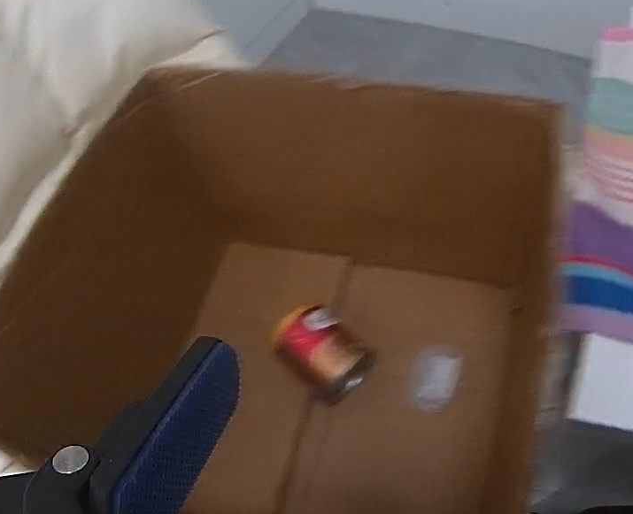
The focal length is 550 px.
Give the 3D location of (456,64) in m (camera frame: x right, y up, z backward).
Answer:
(0.319, 0.453, -1.190)

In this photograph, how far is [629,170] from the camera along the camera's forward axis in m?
0.429

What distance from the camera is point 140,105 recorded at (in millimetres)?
371

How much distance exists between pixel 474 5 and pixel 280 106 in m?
1.034

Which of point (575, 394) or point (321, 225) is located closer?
point (575, 394)

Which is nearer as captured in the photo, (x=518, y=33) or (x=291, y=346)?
(x=291, y=346)

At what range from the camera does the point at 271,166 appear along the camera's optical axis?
0.410 metres

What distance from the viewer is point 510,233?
1.235ft

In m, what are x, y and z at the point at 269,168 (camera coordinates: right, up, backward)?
(-0.037, 0.066, -0.413)

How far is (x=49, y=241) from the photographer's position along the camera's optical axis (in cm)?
32.4

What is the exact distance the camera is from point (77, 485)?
7.3 centimetres

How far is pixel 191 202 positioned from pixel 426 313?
222mm

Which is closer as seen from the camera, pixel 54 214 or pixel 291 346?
pixel 54 214

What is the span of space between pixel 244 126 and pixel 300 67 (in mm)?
996

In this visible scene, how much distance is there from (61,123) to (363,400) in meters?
0.364

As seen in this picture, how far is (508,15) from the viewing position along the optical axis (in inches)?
44.69

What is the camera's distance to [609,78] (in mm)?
493

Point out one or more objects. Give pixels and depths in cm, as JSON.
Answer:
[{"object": "open cardboard box", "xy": [314, 161], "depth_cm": 38.6}, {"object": "small white label", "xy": [436, 377], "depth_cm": 41.0}]
